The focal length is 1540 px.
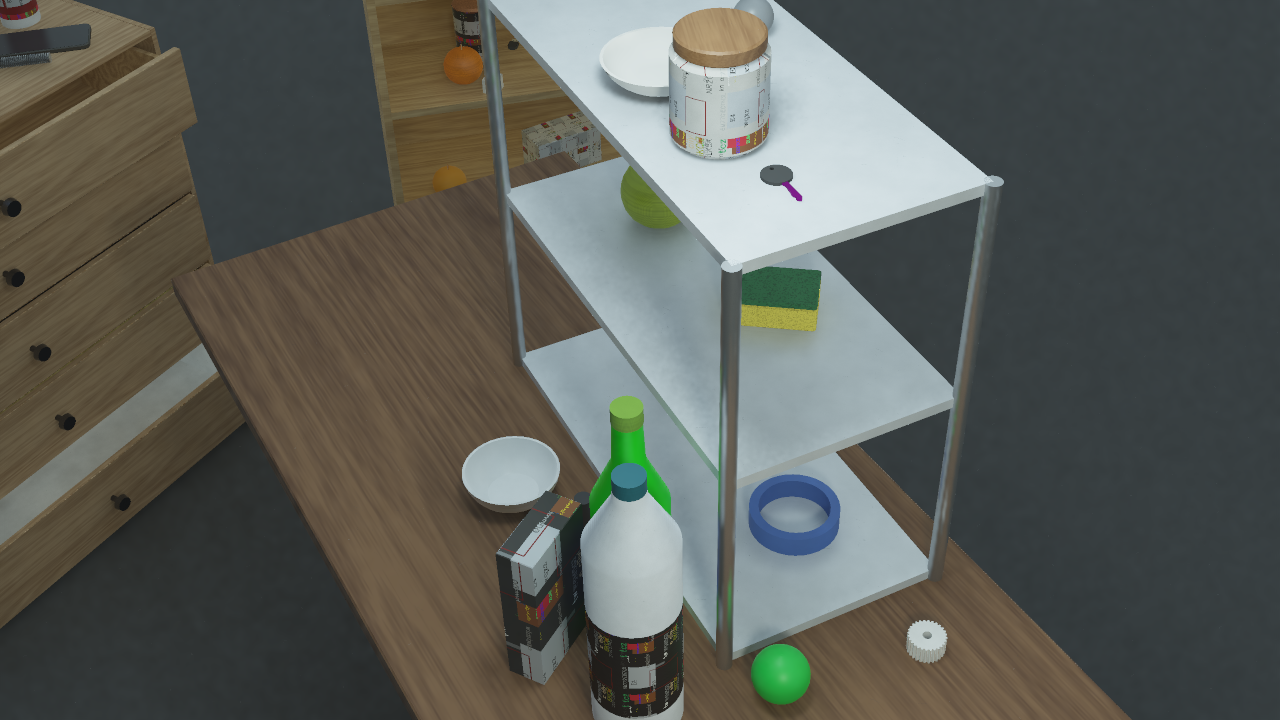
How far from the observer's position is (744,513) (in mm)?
1653

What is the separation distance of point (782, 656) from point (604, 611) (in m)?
0.211

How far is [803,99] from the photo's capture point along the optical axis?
138.4 centimetres

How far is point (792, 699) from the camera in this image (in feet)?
4.760

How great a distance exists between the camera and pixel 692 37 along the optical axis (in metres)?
1.264

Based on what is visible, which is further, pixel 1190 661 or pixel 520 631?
pixel 1190 661

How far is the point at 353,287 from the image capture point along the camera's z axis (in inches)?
78.38

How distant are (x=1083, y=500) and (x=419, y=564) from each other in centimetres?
134.0

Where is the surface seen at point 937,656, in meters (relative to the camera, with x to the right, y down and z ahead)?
(0.291, 0.290, 1.505)

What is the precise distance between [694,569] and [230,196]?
2018 millimetres

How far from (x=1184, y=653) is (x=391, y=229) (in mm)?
1324

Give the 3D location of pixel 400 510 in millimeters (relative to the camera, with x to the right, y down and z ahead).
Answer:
(-262, 164, 1684)

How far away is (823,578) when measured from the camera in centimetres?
158.0

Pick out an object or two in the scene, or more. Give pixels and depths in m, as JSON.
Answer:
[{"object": "bowl", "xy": [510, 473], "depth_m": 1.718}, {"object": "box", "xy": [542, 586], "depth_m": 1.423}]

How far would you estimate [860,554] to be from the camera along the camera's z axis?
5.262 ft

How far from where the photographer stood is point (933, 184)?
1277mm

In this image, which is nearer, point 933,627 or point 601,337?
point 933,627

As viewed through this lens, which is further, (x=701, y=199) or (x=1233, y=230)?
(x=1233, y=230)
